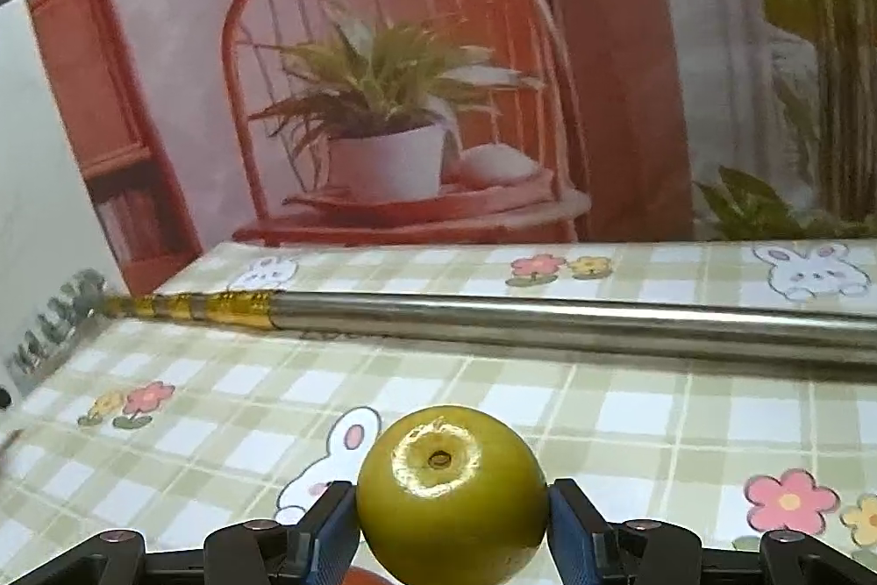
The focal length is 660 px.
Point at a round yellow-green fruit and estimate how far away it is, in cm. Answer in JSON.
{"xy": [452, 500], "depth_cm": 12.5}
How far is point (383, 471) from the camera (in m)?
0.133
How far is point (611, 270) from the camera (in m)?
0.463
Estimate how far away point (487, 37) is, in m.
0.625
